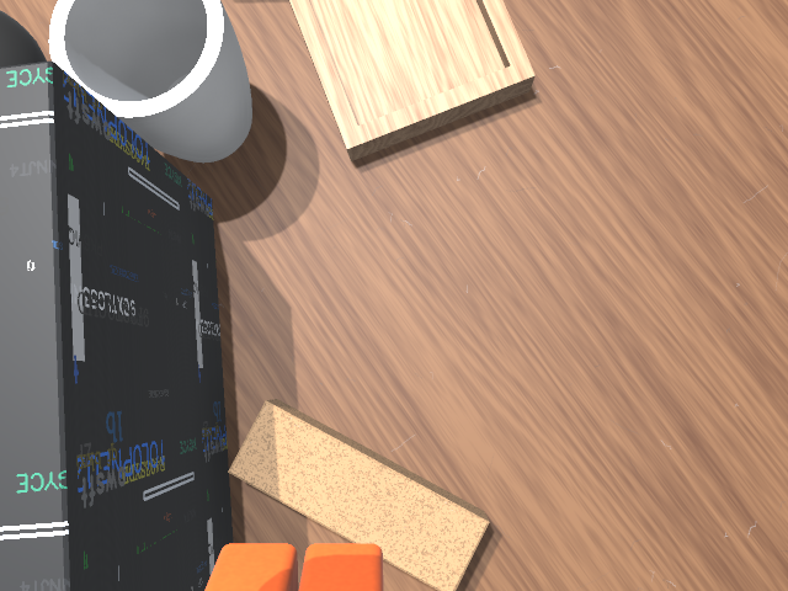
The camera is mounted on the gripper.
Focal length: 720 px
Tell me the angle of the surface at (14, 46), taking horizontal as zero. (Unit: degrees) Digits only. 64
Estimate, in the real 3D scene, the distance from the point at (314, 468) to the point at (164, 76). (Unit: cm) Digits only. 15.7
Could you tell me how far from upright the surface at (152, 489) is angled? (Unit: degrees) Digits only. 0
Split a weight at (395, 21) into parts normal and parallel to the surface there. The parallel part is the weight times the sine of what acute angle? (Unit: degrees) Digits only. 0
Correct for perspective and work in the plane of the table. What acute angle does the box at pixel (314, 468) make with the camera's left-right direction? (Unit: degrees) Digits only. 27
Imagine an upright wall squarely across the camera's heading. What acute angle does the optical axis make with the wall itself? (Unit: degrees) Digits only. 7
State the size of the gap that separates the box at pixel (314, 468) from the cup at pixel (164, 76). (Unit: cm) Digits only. 9.1
